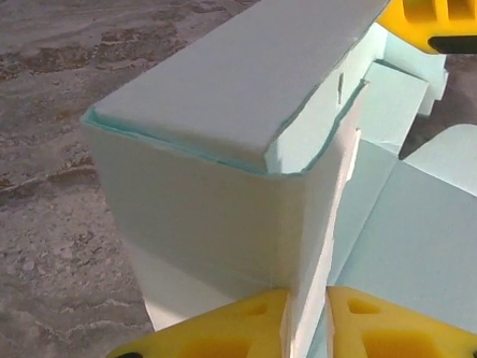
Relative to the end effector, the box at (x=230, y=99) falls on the left.
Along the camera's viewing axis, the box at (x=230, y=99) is 7.7 cm out.
